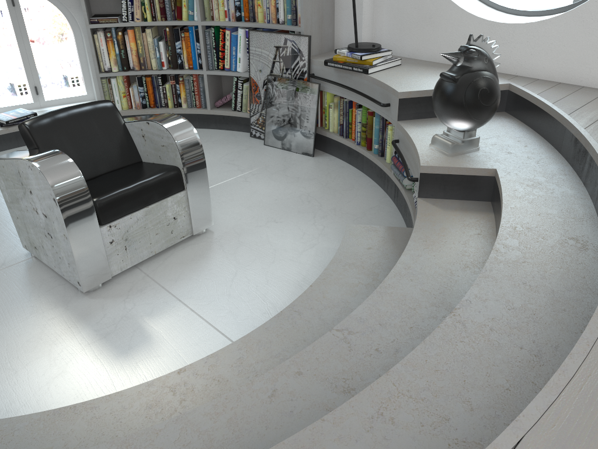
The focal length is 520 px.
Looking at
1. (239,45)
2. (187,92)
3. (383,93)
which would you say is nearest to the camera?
(383,93)

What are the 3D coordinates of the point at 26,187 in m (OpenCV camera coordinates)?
(-1.28, -0.10, 2.43)

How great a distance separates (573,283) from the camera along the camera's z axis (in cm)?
163

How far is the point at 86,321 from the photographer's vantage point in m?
2.33

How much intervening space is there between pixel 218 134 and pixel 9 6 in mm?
1982

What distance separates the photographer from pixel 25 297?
250 cm

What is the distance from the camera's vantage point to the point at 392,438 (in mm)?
1153

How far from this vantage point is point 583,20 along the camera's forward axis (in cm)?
287

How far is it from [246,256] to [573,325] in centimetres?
168

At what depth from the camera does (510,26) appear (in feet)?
10.4

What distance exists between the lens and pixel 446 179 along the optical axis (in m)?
2.49

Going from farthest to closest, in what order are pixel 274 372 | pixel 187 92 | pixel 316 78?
pixel 187 92
pixel 316 78
pixel 274 372

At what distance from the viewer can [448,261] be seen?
207 cm

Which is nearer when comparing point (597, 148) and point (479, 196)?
point (597, 148)

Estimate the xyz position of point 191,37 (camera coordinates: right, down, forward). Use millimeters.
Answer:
(-886, -1407, 4257)

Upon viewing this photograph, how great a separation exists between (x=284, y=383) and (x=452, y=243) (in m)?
1.02

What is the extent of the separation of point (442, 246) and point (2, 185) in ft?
7.20

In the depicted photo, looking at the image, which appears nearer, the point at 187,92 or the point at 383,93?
the point at 383,93

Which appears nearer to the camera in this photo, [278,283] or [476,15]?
[278,283]

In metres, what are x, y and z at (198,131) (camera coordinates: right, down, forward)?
(-0.88, -0.68, 4.54)

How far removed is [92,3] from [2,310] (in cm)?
296

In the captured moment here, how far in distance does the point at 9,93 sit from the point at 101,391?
28.8m

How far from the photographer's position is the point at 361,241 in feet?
8.33
